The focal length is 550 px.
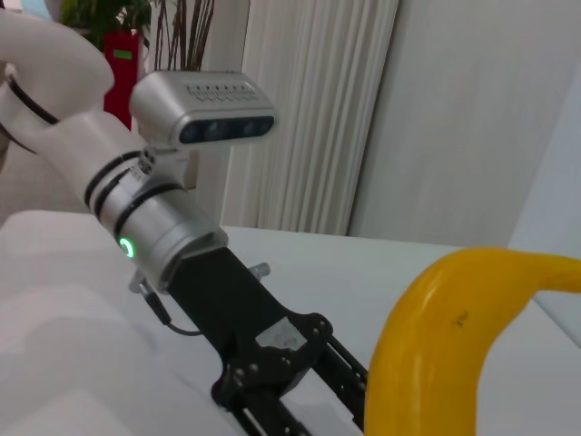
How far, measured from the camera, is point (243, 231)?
681 millimetres

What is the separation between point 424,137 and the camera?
148.5 cm

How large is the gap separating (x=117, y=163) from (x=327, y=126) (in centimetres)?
151.4

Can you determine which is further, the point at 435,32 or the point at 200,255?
the point at 435,32

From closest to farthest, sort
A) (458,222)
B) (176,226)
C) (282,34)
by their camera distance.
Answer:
1. (176,226)
2. (458,222)
3. (282,34)

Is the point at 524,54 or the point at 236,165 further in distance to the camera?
the point at 236,165

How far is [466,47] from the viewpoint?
4.240 feet

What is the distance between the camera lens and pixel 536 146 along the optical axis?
998 mm

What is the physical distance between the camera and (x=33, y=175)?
7.338ft

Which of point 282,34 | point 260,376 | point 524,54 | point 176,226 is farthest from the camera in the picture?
point 282,34

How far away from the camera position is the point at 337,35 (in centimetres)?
170.1

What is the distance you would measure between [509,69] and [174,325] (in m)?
0.91

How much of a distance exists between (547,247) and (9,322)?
0.59 m

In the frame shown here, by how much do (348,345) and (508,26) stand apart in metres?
0.89

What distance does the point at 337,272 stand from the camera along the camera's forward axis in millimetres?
623

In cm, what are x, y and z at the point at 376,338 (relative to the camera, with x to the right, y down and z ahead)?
(7.5, 11.2, 51.7)

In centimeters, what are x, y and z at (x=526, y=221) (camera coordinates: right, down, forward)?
(30.0, 0.3, 72.5)

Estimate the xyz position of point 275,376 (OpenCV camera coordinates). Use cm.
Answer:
(-1.1, 8.7, 30.2)

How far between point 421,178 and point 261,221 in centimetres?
67.7

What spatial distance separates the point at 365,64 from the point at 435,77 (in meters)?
0.38

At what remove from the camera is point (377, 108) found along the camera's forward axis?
1.88 meters

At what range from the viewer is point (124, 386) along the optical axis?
411mm

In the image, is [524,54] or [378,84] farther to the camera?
[378,84]
